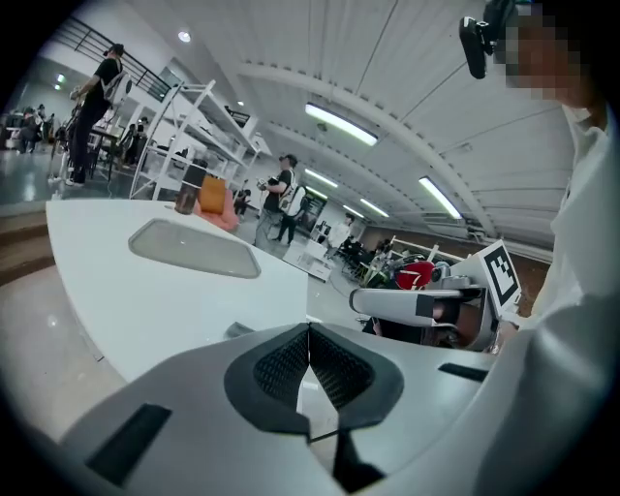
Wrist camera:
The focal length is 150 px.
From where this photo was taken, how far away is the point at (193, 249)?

That's 35 centimeters.

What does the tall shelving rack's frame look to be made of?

The rack's frame looks like white-painted metal.

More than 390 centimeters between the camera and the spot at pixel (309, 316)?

nope

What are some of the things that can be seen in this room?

In view are a white table, a shelving rack, several people, ceiling lights, a railing and a black-and-white square marker.

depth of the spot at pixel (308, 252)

I'd estimate 282 centimeters.

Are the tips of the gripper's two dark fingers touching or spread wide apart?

The tips of the two fingers are touching, or very nearly so.

